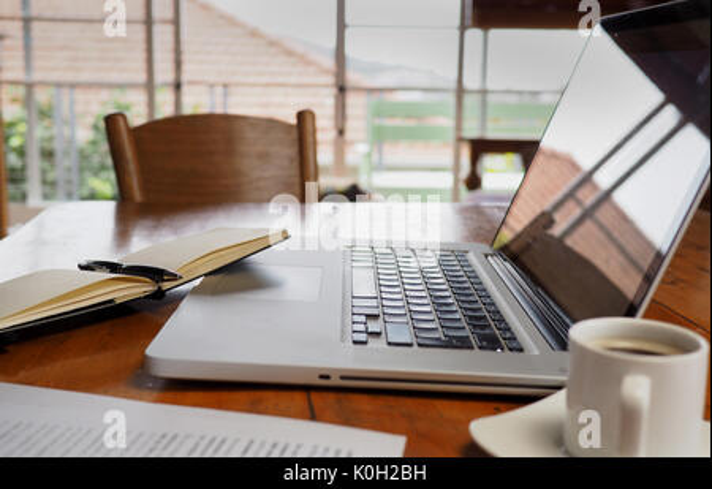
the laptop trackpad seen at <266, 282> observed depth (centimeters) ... 97.0
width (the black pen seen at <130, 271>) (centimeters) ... 1.0
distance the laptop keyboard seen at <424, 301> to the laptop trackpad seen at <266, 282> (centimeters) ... 14.3
